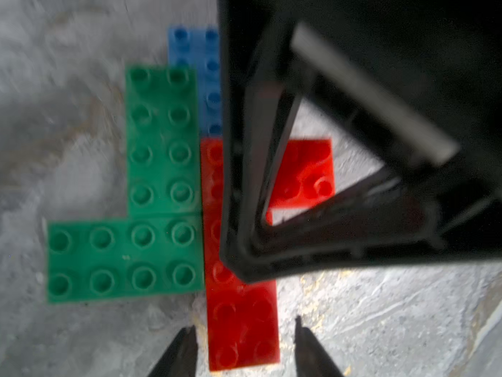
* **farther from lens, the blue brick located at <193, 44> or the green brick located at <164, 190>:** the blue brick
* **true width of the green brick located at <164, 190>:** 3 centimeters
